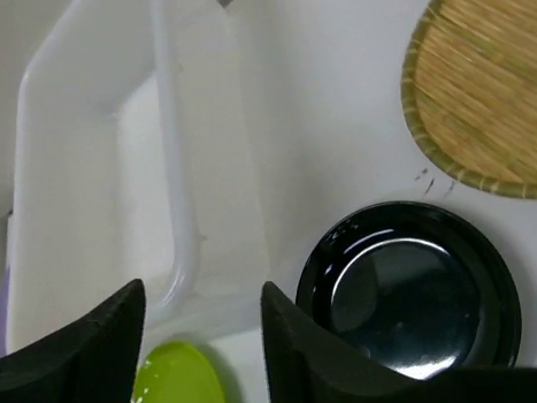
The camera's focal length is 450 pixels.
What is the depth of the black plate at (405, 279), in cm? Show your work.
Physical size ≈ 13.8 cm
Opposite edges: (321, 241), (519, 340)
Size in pixels = √((519 − 321)² + (340 − 241)²) = 221 px
Depth = focal length × physical size / size in pixels = 450 × 13.8 / 221 = 28.1 cm
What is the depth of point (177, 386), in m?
0.45
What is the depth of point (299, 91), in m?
0.41
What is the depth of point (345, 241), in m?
0.33
